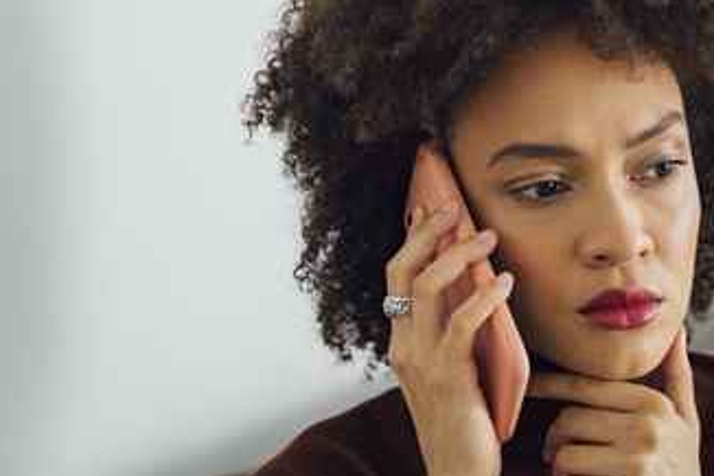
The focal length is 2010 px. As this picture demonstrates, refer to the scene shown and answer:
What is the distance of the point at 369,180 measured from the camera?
1.29m

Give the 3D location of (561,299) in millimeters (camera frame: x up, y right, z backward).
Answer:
(-37, 123, -1223)

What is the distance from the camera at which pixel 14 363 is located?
4.64ft

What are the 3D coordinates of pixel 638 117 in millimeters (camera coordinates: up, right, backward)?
(71, 165, -1203)

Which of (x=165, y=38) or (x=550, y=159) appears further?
(x=165, y=38)

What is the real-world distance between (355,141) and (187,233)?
357 millimetres

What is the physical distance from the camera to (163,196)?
1.55m

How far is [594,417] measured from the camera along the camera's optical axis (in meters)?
1.25

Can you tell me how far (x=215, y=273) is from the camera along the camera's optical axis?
1633 mm

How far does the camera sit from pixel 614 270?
1203 millimetres

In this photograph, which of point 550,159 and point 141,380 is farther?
point 141,380

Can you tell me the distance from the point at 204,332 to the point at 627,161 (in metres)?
0.52

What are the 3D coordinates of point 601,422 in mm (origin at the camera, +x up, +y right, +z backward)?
(-113, 149, -1243)

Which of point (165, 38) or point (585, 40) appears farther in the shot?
point (165, 38)

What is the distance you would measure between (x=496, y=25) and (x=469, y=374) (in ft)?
0.67

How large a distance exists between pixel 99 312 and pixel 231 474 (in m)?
0.23

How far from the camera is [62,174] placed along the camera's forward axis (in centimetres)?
143

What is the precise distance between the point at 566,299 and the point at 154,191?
0.43 metres

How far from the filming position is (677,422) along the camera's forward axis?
1246 mm

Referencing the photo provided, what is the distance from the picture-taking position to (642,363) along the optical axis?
4.06 ft

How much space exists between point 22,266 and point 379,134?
12.7 inches
